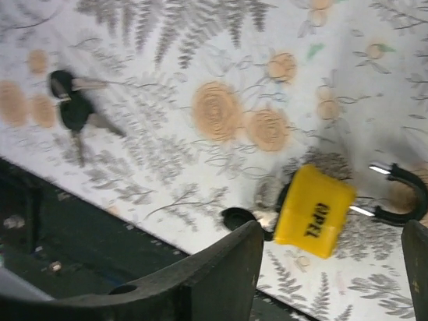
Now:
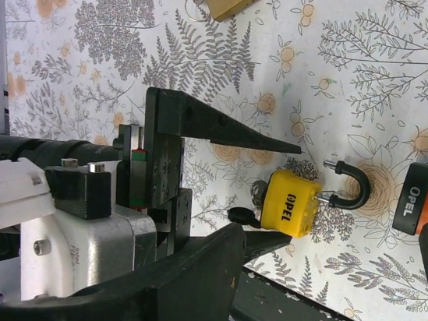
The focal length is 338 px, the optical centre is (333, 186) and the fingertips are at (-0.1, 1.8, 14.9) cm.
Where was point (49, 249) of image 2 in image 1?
out of view
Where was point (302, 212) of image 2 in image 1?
[335, 227]
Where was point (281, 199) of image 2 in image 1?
[306, 208]
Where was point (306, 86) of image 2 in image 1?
[347, 51]
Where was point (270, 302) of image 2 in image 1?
out of view
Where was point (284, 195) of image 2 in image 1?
[312, 205]
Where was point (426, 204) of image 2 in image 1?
out of view
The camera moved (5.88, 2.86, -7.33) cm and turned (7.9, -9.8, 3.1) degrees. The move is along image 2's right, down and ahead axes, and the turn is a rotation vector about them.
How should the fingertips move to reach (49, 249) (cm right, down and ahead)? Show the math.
Same point in image 1: out of view, so can't triangulate
Depth ~ 11.2 cm
Right of the camera = (x - centre x) * depth / focal length = (49 - 333) * 11.2 / 338 = -9.4 cm
Down from the camera = (y - centre y) * depth / focal length = (249 - 186) * 11.2 / 338 = 2.1 cm
Offset = (right, down, depth) - fingertips = (-9.4, 2.1, 11.2) - (-0.1, 1.8, 14.9) = (-9.3, 0.3, -3.7) cm
Between the fingers? no
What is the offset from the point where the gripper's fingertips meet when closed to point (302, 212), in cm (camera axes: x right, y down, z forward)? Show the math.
Same point in image 1: (335, 227)
Lens distortion: small
With the camera's turn undone = (335, 227) rotated by (-7.9, 9.8, -3.1) degrees = (398, 275)
Disparity in x = 398 - 302 = 96 px
Pixels from centre = 398 - 333 = 65 px
Depth = (focal length * move right - pixels from centre * move ahead) / disparity = (338 * 5.88 - 65 * (-7.33)) / 96 = (1987.44 - (-476.45)) / 96 = 2463.89 / 96 = 25.7 cm
Right of the camera = (x - centre x) * depth / focal length = (302 - 333) * 25.7 / 338 = -2.4 cm
Down from the camera = (y - centre y) * depth / focal length = (212 - 186) * 25.7 / 338 = 2.0 cm
Offset = (right, down, depth) - fingertips = (-2.4, 2.0, 25.7) - (-0.1, 1.8, 14.9) = (-2.3, 0.2, 10.8) cm
Between the fingers? no
